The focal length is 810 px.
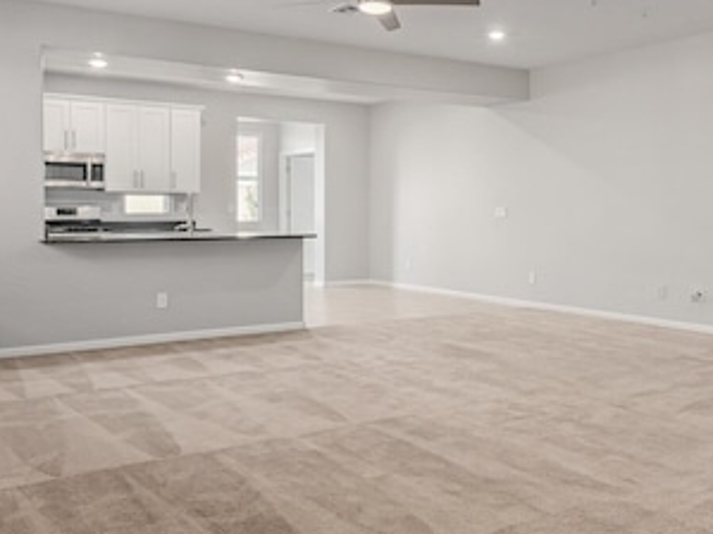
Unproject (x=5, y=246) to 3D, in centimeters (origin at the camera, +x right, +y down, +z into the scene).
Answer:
(-271, -18, 681)

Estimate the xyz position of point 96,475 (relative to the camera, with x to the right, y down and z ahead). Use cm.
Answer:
(-112, 91, 381)

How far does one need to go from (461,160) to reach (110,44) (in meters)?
4.92

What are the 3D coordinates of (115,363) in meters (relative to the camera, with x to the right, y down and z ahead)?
(-1.78, 0.71, 6.47)

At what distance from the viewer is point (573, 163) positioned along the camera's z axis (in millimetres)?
8781

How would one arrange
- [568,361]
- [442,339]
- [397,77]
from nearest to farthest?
[568,361] < [442,339] < [397,77]

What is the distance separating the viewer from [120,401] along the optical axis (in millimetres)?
5219

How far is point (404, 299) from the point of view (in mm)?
10360

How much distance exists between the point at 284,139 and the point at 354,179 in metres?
1.24

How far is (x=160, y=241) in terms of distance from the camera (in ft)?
24.2

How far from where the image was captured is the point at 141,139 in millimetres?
9695

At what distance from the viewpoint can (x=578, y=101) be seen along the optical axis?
8680 millimetres

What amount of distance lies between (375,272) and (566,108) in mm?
4486

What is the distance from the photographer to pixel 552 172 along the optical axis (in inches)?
358

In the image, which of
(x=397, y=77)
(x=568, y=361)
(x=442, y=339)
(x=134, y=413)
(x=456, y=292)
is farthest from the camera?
(x=456, y=292)

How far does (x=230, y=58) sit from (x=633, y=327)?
461 cm

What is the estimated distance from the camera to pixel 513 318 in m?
8.51

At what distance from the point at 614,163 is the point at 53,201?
6.20m

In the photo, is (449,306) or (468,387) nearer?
(468,387)

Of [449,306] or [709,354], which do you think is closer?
[709,354]

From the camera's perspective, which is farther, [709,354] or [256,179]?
[256,179]

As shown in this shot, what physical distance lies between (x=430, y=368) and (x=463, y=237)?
190 inches

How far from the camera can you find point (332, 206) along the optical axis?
12.1 meters
